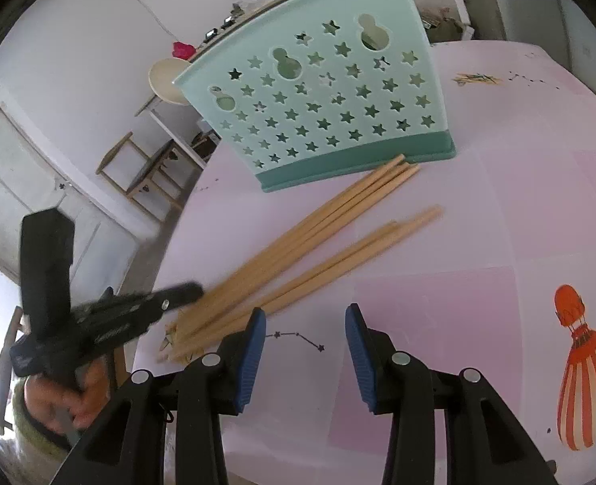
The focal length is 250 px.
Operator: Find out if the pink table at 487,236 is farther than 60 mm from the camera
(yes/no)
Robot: yes
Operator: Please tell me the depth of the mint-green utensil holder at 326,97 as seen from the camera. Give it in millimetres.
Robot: roughly 147 mm
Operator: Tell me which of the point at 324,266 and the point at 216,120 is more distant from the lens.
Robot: the point at 216,120
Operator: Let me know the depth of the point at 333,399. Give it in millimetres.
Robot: roughly 108 mm
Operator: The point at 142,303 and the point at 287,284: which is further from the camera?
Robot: the point at 287,284
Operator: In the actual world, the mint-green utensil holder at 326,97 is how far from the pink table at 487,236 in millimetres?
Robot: roughly 134 mm
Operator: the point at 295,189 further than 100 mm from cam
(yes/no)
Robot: yes
